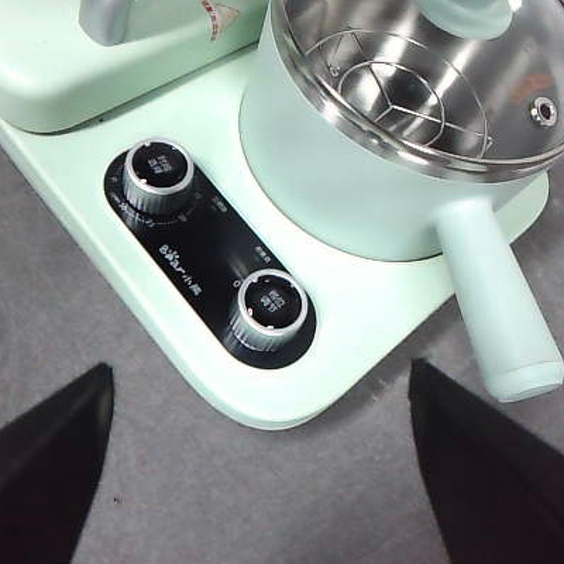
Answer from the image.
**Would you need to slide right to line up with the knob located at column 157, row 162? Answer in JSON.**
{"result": false}

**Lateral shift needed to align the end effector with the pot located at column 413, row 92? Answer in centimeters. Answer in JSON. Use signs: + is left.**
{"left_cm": -8.4}

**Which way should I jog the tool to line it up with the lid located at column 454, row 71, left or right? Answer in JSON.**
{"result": "right"}

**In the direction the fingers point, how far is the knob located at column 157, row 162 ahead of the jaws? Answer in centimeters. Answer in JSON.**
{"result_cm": 19.3}

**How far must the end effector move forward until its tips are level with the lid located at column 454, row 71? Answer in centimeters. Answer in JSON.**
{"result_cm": 24.5}

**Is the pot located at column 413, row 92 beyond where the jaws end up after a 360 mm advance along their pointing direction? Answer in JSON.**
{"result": false}

